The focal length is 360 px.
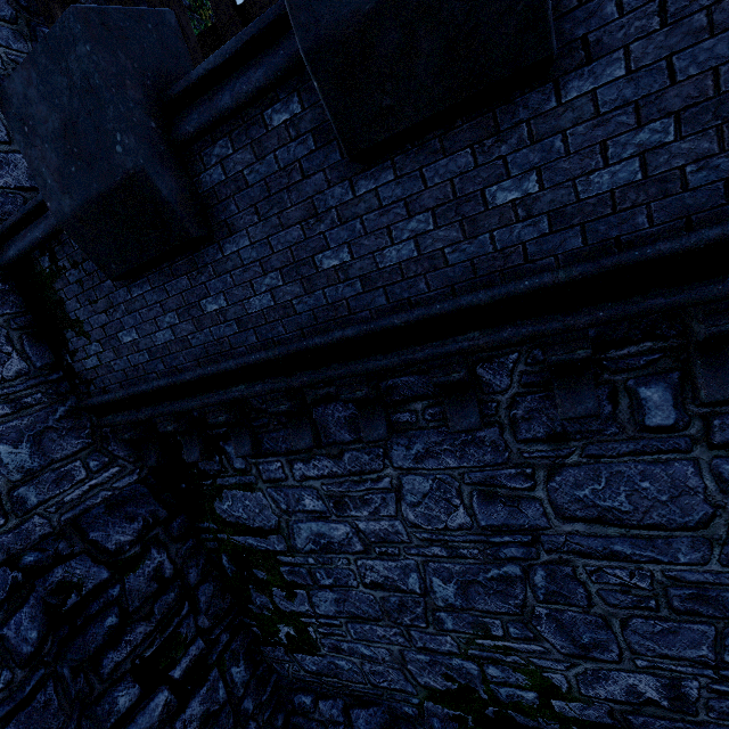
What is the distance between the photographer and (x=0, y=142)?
5133mm

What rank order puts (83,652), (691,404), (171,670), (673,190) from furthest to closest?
(171,670), (83,652), (691,404), (673,190)

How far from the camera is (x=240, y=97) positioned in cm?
295

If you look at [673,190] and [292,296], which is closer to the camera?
[673,190]

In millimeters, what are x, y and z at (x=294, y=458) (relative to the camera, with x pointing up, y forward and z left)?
(-1262, 4895, 941)

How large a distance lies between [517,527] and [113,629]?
5425mm

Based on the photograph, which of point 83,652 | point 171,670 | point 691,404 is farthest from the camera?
point 171,670

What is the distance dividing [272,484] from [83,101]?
180 inches

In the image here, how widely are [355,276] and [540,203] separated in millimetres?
1498

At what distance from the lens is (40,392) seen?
5.05 m

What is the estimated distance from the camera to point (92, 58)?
2.84 metres

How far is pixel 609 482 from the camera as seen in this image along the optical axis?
3.50 meters

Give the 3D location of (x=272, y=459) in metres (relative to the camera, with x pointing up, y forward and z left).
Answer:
(-1.32, 5.05, 1.27)

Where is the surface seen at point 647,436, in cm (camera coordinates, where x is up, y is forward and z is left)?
(-64, 325, -252)

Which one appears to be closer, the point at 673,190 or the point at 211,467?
the point at 673,190

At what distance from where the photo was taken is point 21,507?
4.70 m

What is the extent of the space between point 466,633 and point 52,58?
7.43m

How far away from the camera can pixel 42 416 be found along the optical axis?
503 cm

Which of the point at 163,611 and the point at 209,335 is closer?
the point at 209,335

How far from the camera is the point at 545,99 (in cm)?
234

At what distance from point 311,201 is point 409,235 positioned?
911mm

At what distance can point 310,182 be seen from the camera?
10.1 feet

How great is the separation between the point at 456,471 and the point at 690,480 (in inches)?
80.9
